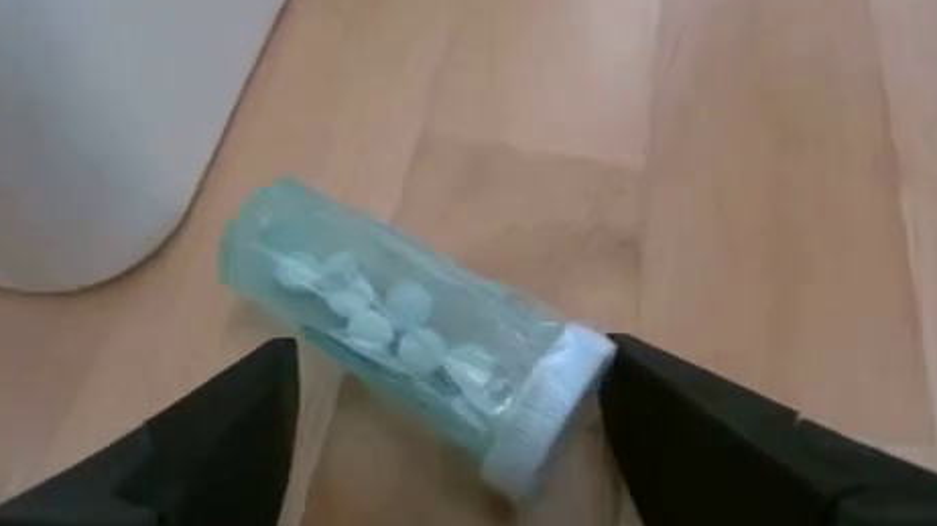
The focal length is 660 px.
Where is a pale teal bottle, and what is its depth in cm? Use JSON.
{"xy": [454, 344], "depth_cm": 9.8}
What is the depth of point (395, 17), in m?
0.164
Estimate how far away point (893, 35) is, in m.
0.149
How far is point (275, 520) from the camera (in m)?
0.094
